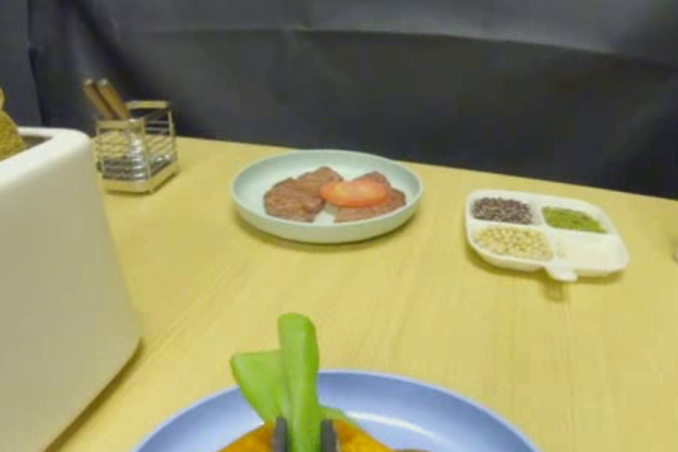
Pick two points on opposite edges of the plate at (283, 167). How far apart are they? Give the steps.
Actual span ~ 20.0 cm
Opposite edges: (233, 196), (420, 196)
Span in pixels = 420 - 233 = 187 px
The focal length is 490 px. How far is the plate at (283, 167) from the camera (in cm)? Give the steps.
Distance from the camera = focal length * actual span / span in pixels = 490 * 20.0 / 187 = 52.4 cm
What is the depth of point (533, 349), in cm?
30.2
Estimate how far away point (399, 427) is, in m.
0.228
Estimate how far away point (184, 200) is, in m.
0.539
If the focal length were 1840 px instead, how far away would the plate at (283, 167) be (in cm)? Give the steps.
Distance from the camera = focal length * actual span / span in pixels = 1840 * 20.0 / 187 = 196.8 cm
